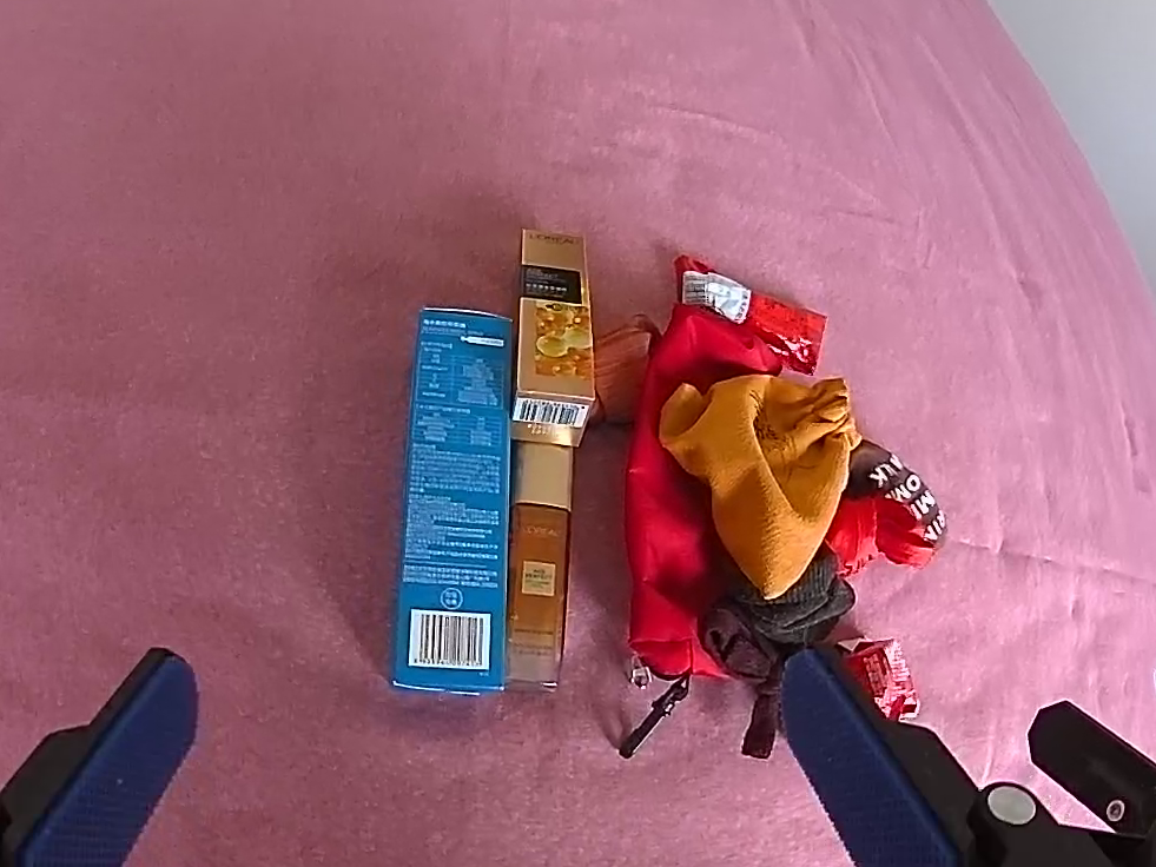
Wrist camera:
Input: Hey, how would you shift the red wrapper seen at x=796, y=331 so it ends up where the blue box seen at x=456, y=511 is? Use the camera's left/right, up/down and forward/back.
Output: Left by 7.9 in, down by 3.9 in and back by 4.1 in
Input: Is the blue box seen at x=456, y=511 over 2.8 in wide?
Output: No
